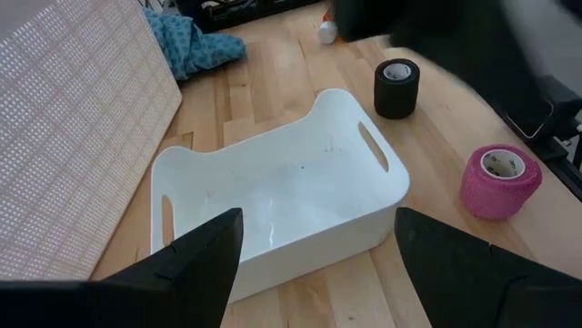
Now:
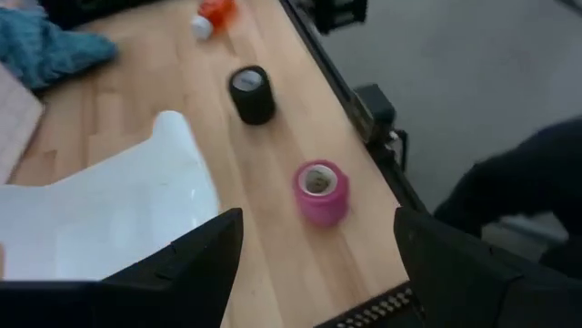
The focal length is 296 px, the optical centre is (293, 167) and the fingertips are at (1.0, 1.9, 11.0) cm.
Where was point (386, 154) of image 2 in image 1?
[558, 152]
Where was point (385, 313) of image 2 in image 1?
out of view
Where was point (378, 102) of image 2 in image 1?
[562, 92]
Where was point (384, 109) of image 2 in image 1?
[571, 99]
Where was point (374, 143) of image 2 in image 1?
[541, 140]
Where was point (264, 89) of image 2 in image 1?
[414, 81]
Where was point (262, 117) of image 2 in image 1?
[403, 112]
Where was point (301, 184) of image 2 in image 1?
[483, 166]
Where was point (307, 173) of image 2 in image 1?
[485, 157]
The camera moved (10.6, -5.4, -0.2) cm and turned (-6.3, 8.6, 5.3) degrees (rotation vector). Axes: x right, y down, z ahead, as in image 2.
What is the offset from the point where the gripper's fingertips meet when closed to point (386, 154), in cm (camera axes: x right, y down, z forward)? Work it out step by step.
Same point in image 1: (558, 152)
Lens distortion: small
Without the rotation = (558, 152) rotated by (6.3, -8.6, -5.3) degrees = (487, 102)
Disparity in x = 487 − 386 = 101 px
Pixels from centre = 487 − 293 = 194 px
Depth = (focal length × move right − pixels from centre × move ahead) / disparity = (296 × 10.6 − 194 × (-0.2)) / 101 = (3137.6 − (-38.8)) / 101 = 3176.4 / 101 = 31.4 cm
Right of the camera = (x − centre x) × depth / focal length = (386 − 293) × 31.4 / 296 = 9.9 cm
Down from the camera = (y − centre y) × depth / focal length = (154 − 167) × 31.4 / 296 = -1.4 cm
From the fingertips = (right, down, depth) − fingertips = (9.9, -1.4, 31.4) − (1.0, 1.9, 11.0) = (8.9, -3.3, 20.4) cm
Would the fingertips close on that exact spot? no
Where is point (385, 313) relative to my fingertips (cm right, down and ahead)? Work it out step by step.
Same point in image 1: out of view, so can't triangulate
Depth by eye ≈ 23.3 cm
Right of the camera ≈ 7.3 cm
Down from the camera ≈ 11.7 cm
From the fingertips = (right, down, depth) − fingertips = (7.3, 11.7, 23.3) − (1.0, 1.9, 11.0) = (6.3, 9.8, 12.3) cm
Would the fingertips close on that exact spot? no
